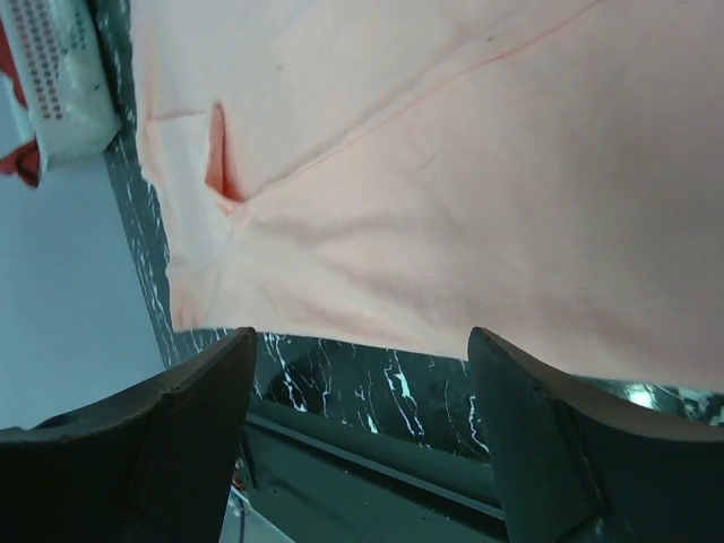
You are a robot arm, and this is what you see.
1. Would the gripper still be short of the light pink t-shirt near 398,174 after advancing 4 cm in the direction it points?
Yes
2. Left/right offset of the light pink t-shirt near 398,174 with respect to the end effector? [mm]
Right 18 mm
